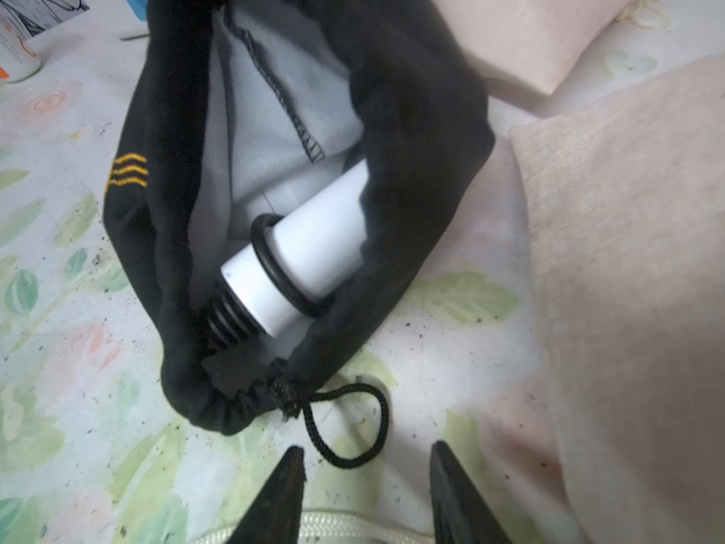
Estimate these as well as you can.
Between the point at [61, 76] and the white hair dryer at [294, 263], the greater distance from the camera belongs to the point at [61, 76].
By my estimate, the point at [32, 414] is 142 mm from the camera.
Between the point at [426, 384] and the point at [282, 466], the more distant from the lens is the point at [426, 384].
